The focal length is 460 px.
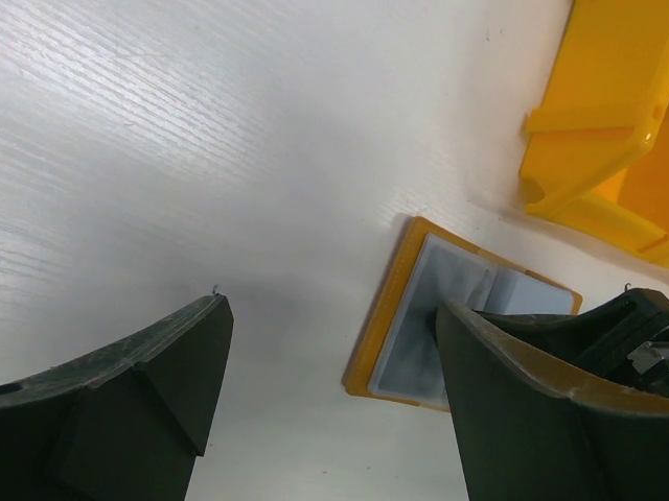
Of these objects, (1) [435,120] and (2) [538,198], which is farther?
(2) [538,198]

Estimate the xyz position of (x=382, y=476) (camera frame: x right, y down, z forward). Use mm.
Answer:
(29, 137, 271)

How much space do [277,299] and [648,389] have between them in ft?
0.50

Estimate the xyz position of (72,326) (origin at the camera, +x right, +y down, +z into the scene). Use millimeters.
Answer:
(-107, 31, 186)

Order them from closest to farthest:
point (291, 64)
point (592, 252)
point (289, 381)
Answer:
point (291, 64)
point (289, 381)
point (592, 252)

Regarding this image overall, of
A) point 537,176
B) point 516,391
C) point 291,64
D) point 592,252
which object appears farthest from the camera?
point 592,252

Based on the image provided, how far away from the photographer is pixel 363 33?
0.719ft

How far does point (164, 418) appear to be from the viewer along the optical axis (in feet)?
0.33

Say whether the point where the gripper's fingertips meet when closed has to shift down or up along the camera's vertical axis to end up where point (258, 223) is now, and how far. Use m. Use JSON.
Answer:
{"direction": "up", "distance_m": 0.031}

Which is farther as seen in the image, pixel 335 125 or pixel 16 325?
pixel 335 125

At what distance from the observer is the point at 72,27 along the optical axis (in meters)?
0.17

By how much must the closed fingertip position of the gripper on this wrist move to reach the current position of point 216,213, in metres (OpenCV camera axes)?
(-0.051, -0.035, 0.054)

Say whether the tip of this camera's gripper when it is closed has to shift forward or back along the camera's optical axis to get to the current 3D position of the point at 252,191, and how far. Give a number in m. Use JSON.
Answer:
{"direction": "forward", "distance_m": 0.060}

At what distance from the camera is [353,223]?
234mm

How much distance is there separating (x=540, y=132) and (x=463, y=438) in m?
0.21

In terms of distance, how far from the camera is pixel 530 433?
7.1cm

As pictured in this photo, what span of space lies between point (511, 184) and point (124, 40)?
0.716ft

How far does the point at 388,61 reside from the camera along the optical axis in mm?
227

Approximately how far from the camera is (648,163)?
11.99 inches

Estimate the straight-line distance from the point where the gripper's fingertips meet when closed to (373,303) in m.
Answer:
0.10

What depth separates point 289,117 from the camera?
210 mm

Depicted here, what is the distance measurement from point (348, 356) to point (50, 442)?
0.19m

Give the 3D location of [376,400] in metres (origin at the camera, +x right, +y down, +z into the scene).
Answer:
(0.025, 0.087, 0.260)

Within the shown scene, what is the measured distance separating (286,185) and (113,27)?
9.2cm

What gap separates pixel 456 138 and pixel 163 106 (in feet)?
0.50

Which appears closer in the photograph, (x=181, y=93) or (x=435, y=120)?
(x=181, y=93)

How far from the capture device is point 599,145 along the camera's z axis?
0.22 meters
